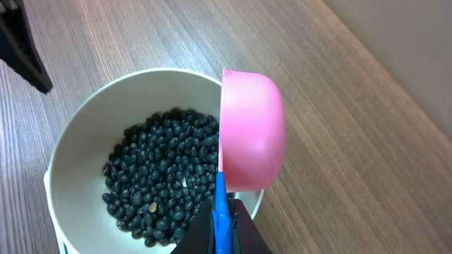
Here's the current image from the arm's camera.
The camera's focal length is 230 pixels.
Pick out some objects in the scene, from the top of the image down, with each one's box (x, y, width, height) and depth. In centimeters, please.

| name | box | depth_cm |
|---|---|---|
| white bowl | [48, 68, 215, 186] | 17.9 |
| black bean | [207, 152, 11, 12] | 22.3 |
| black bean | [112, 181, 10, 12] | 21.0 |
| black bean | [132, 192, 11, 14] | 20.5 |
| black bean | [102, 193, 13, 10] | 20.8 |
| black bean | [184, 200, 10, 11] | 20.8 |
| black bean | [107, 203, 10, 12] | 20.4 |
| black bean | [114, 207, 12, 12] | 20.4 |
| black bean | [172, 211, 12, 10] | 20.3 |
| black bean | [143, 213, 11, 13] | 20.1 |
| black bean | [155, 219, 15, 12] | 19.9 |
| black bean | [116, 220, 12, 10] | 20.1 |
| black bean | [131, 228, 12, 11] | 20.1 |
| black bean | [153, 229, 12, 10] | 19.8 |
| black bean | [145, 236, 10, 11] | 19.8 |

